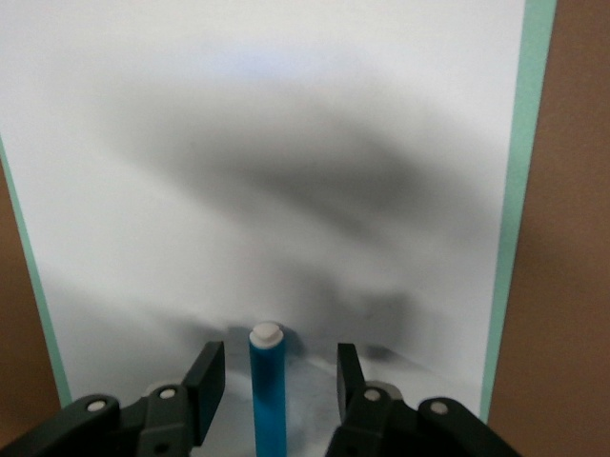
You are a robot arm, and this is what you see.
Checking: how far is the spot at pixel (226, 262) from my camera right now in centimeters? Digits only. 16.5
Checking: how far is the spot at pixel (324, 25) from my camera right now in centimeters? Digits only. 13.5
Checking: how far is the spot at pixel (102, 17) from my camera right now in centimeters? Digits only. 14.2
Checking: how far is the spot at pixel (284, 394) from my camera right now in centimeters? Digits only. 17.5
